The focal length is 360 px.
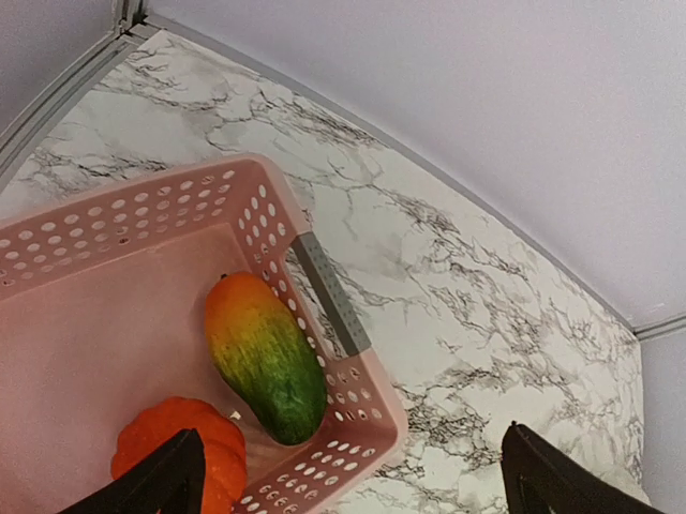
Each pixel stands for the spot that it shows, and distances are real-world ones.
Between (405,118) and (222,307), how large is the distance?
13.30 inches

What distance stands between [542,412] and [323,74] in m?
0.51

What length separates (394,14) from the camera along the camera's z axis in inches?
12.42

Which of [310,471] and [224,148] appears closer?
[310,471]

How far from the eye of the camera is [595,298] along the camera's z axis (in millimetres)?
596

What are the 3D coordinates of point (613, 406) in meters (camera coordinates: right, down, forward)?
(0.491, 0.263, 0.514)

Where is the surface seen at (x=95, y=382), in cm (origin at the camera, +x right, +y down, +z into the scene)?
(-16.9, 7.9, 19.2)

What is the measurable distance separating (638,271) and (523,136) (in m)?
0.40

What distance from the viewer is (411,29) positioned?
0.33 m

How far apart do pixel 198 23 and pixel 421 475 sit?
556 mm

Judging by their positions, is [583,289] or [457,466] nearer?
[457,466]

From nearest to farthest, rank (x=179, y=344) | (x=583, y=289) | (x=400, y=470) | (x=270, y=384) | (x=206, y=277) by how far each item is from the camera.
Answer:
(x=270, y=384) → (x=179, y=344) → (x=206, y=277) → (x=400, y=470) → (x=583, y=289)

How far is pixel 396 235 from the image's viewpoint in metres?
0.38

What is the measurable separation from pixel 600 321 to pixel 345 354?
0.60 metres

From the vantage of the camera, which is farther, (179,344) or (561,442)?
(561,442)

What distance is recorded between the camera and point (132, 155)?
0.26m

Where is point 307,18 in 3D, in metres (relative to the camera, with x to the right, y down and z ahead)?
(-0.047, -0.274, 0.338)

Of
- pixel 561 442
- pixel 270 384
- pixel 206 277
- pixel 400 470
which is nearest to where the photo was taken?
pixel 270 384

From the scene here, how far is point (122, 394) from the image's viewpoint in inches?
7.85

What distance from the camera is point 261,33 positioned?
1.188 feet

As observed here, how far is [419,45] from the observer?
341 millimetres

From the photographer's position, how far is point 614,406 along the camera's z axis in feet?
1.69

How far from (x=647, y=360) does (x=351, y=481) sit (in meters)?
0.89
